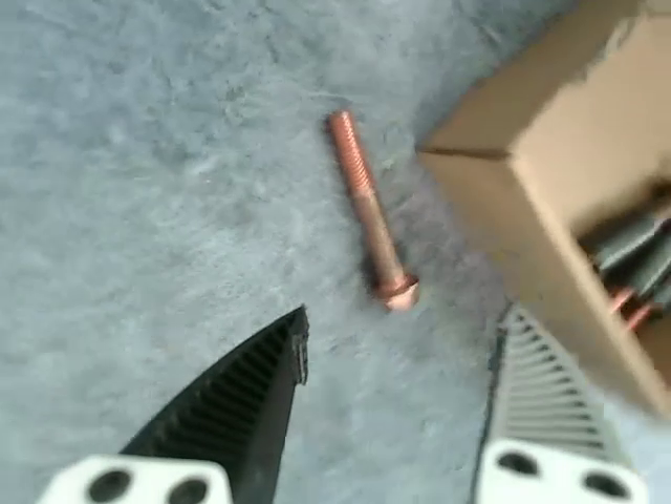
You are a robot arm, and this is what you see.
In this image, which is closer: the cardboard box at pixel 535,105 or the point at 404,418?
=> The cardboard box at pixel 535,105
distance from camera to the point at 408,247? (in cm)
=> 19 cm
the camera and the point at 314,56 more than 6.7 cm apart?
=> Yes
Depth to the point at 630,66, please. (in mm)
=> 208 mm
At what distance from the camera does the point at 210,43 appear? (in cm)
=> 15 cm
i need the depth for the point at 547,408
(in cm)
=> 9 cm
